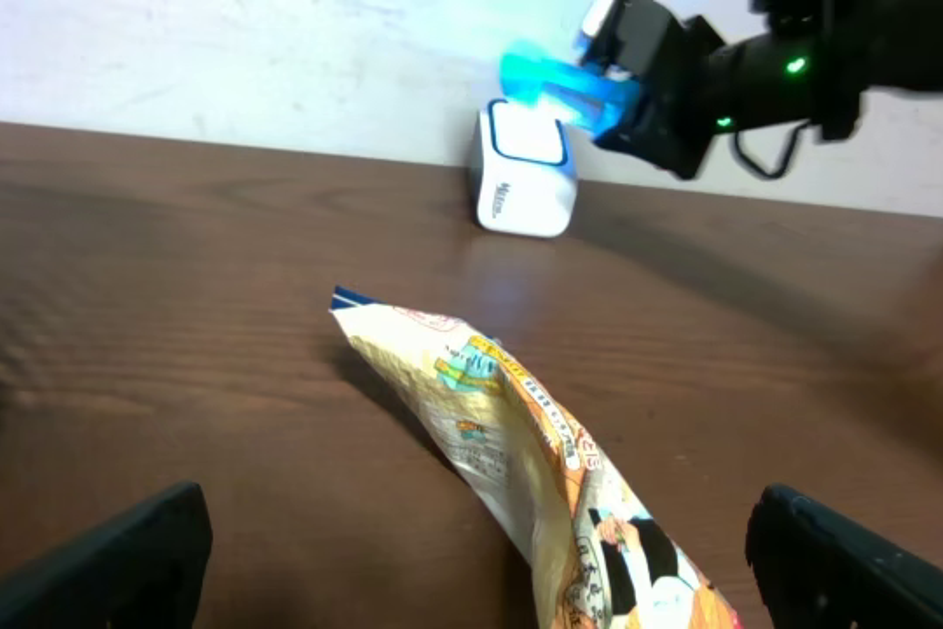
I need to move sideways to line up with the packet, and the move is 0.4 inches to the right.
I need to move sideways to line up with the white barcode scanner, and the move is 1.5 inches to the right.
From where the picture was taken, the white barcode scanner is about 19.4 inches away.
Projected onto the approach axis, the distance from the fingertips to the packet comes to 5.1 inches.
